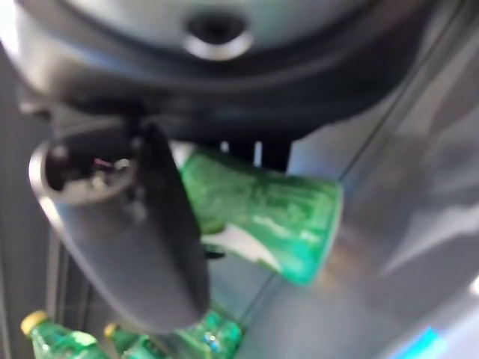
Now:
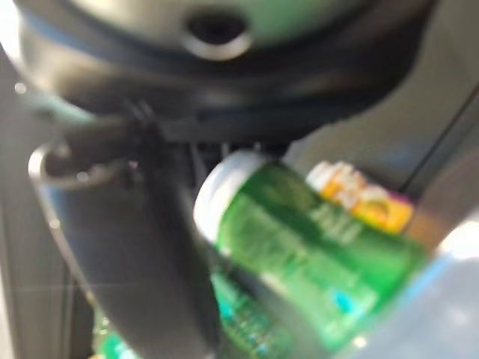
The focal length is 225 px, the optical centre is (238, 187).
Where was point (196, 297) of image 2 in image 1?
on the gripper
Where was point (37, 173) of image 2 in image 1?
on the gripper
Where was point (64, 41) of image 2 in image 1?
on the gripper
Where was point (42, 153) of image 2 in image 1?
on the gripper
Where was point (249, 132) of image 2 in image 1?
on the gripper
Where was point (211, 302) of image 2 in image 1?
on the gripper
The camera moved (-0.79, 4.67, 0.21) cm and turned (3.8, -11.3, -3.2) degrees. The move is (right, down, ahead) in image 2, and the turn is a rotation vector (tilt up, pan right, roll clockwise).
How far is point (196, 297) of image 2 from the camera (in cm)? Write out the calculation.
In image 1: it moves with the camera, so can't triangulate
Depth by eye ~ 6.2 cm
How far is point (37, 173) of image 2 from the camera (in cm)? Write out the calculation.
In image 1: it moves with the camera, so can't triangulate
Depth by eye ~ 4.4 cm
